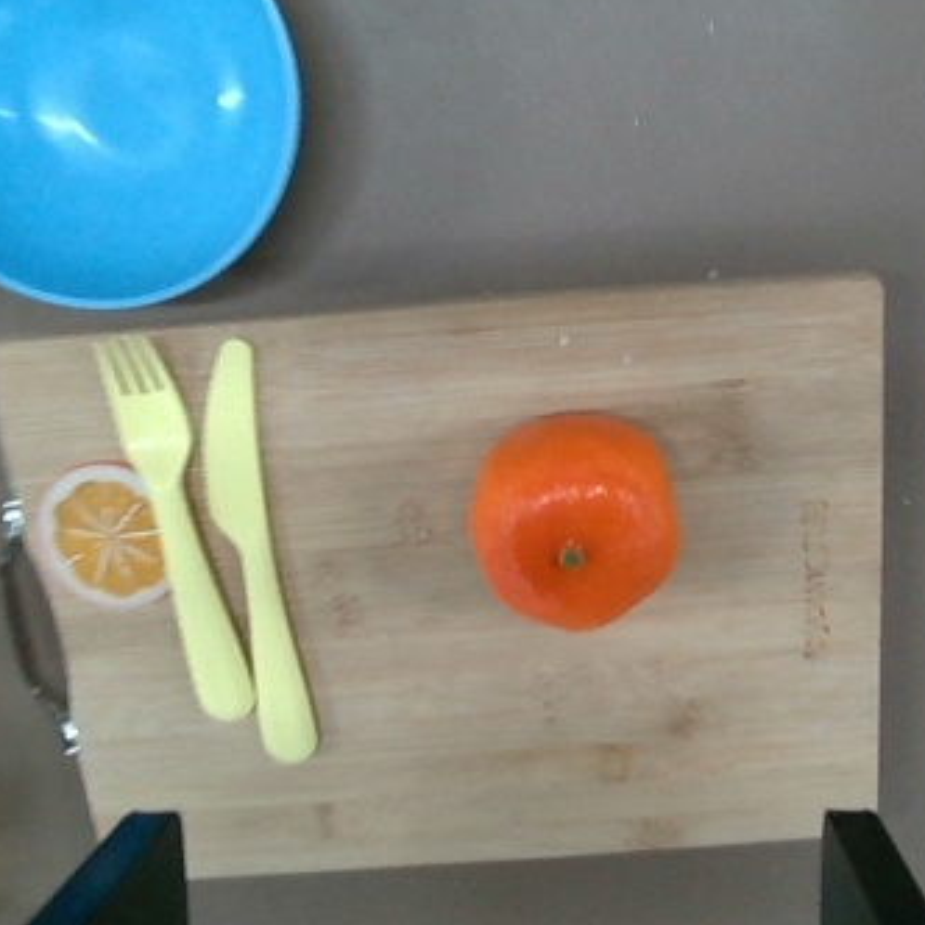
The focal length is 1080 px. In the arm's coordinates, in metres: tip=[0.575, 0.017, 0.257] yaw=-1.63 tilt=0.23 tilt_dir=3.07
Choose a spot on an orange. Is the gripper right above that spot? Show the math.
Orange: at (575, 505)
Where the gripper would land: (546, 387)
Gap right in the image ≈ 0.010 m
Gap up in the image ≈ -0.024 m
Image right, in the arm's axes = (cos(yaw), sin(yaw)) = (cos(-1.63), sin(-1.63)) = (-0.059, -0.998)
Image up, in the arm's axes = (-sin(yaw), cos(yaw)) = (0.998, -0.059)
Move = gap right × image right + gap up × image up = 0.010 × (-0.059, -0.998) + (-0.024) × (0.998, -0.059) = (-0.025, -0.009) m
Goal = tip + move = (0.575, 0.017) + (-0.025, -0.009) = (0.550, 0.008) m
Length of the move = √((-0.025)² + (-0.009)²) = 0.027 m
Lined up (within 0.02 m)? 0.027 ≥ 0.02, so no
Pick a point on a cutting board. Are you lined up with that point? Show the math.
Cutting board: at (711, 720)
Where the gripper would land: (546, 387)
Gap right in the image ≈ 0.063 m
Gap up in the image ≈ -0.141 m
Image right, in the arm's axes = (cos(yaw), sin(yaw)) = (cos(-1.63), sin(-1.63)) = (-0.059, -0.998)
Image up, in the arm's axes = (-sin(yaw), cos(yaw)) = (0.998, -0.059)
Move = gap right × image right + gap up × image up = 0.063 × (-0.059, -0.998) + (-0.141) × (0.998, -0.059) = (-0.144, -0.055) m
Goal = tip + move = (0.575, 0.017) + (-0.144, -0.055) = (0.431, -0.038) m
Length of the move = √((-0.144)² + (-0.055)²) = 0.154 m
Lined up (within 0.02 m)? 0.154 ≥ 0.02, so no
